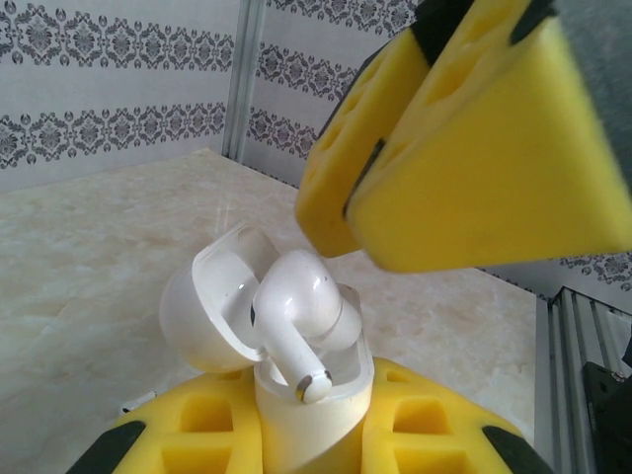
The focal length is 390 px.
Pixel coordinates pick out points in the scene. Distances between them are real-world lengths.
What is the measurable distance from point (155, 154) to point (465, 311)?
608mm

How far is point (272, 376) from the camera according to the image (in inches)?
2.57

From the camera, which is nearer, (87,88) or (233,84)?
(87,88)

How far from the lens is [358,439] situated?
0.064m

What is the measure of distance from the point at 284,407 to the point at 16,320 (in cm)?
40.0

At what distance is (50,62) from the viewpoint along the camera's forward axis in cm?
51.8

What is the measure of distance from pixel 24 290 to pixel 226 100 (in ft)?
1.932

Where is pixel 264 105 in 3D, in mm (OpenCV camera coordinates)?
(-98, -294, 843)

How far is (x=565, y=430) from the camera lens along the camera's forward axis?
1.309 feet

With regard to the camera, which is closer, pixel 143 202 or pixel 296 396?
pixel 296 396

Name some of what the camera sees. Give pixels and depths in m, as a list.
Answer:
- charging case (318, 400): 0.060 m

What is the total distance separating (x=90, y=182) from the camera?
613mm

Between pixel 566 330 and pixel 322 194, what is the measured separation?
61.2cm

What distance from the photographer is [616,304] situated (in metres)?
0.637

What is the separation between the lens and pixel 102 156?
640 millimetres

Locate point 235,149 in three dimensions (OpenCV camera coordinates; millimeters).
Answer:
(-171, -209, 898)

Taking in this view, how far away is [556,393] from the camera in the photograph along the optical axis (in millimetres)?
445

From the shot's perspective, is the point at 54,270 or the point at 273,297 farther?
the point at 54,270
